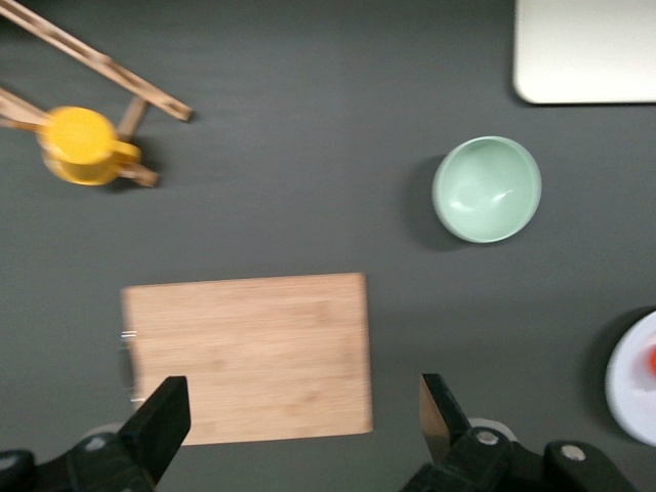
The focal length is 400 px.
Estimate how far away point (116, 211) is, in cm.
55.5
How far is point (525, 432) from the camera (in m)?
0.60
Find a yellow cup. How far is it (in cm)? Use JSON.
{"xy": [85, 153], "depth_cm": 44.3}
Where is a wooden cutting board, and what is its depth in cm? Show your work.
Pixel: (270, 353)
Edges: (134, 367), (368, 352)
Span in pixels = sqrt((368 - 134)**2 + (367 - 352)**2) = 234 px
Actual span ~ 34.1 cm
Distance = focal length * actual span / span in pixels = 400 * 34.1 / 234 = 58.3 cm
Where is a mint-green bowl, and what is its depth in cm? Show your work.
Pixel: (488, 183)
Edges: (433, 189), (540, 189)
Span in pixels = 540 - 433 = 107 px
Actual span ~ 13.7 cm
Distance = focal length * actual span / span in pixels = 400 * 13.7 / 107 = 51.2 cm
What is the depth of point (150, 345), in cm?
56.7
